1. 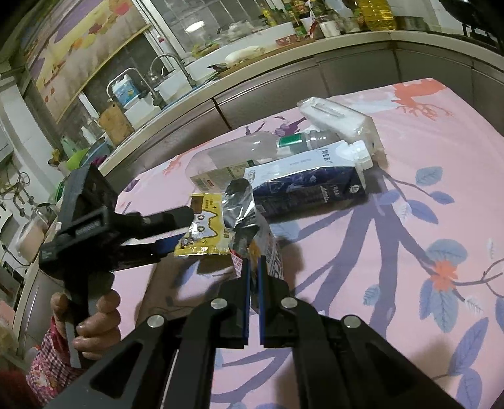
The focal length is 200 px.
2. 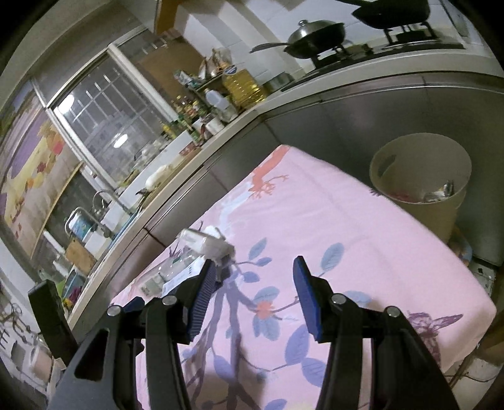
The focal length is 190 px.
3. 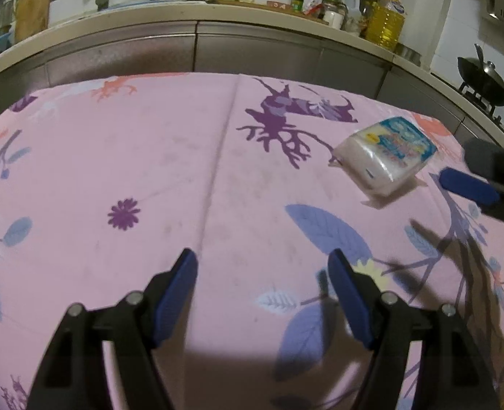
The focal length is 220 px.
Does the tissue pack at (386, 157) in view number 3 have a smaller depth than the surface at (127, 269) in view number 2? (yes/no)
Yes
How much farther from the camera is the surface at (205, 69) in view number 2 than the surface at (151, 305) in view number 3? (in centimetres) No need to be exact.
90 cm
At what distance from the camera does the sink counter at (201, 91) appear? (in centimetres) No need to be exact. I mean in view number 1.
57 cm
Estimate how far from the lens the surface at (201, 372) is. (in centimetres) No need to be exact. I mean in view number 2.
21 cm
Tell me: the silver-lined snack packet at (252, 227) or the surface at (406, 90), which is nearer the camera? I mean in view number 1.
The silver-lined snack packet at (252, 227)
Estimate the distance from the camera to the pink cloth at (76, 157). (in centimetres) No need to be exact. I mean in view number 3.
16 cm
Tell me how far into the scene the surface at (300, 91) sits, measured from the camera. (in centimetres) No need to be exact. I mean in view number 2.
56 cm
